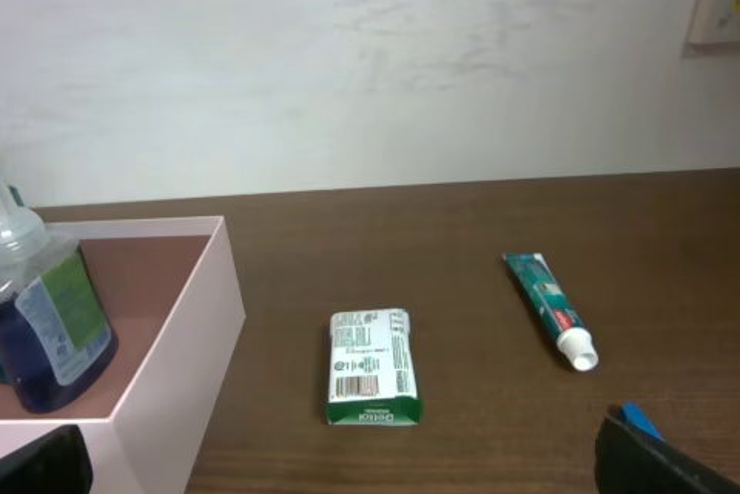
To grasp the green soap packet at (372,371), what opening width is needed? Around 5.1 centimetres
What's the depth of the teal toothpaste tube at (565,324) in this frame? Around 34.1 centimetres
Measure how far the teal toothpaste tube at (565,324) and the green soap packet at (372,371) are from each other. Around 14.1 centimetres
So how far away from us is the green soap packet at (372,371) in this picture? Around 30.8 centimetres
